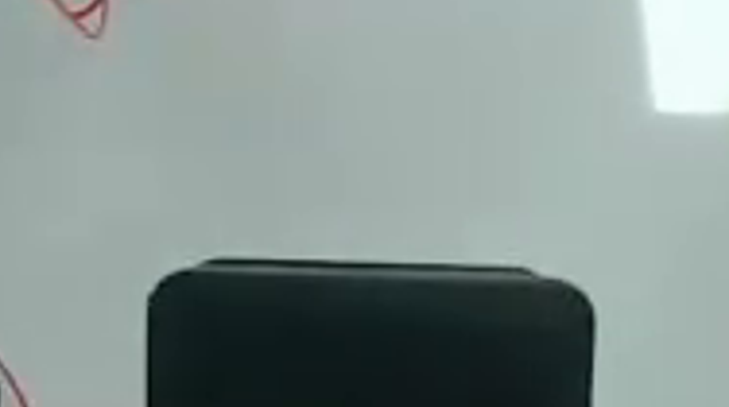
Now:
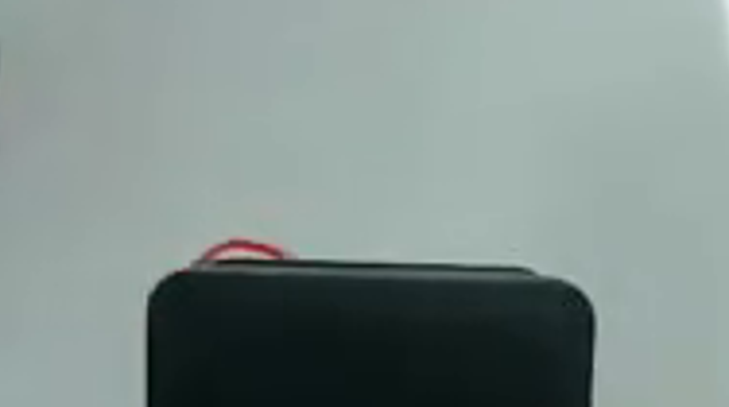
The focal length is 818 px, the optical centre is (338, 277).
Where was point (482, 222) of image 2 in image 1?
[99, 323]
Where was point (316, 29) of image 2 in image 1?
[5, 177]
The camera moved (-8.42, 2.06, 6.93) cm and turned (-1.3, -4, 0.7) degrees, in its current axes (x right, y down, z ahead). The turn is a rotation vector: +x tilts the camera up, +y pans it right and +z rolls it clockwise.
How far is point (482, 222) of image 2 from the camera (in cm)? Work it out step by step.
Match in image 1: (99, 323)
Lens distortion: too large to triangulate
Estimated depth: about 16.9 cm
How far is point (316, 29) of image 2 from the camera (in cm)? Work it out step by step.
Match in image 1: (5, 177)
Lens distortion: too large to triangulate
Estimated depth: about 18.0 cm
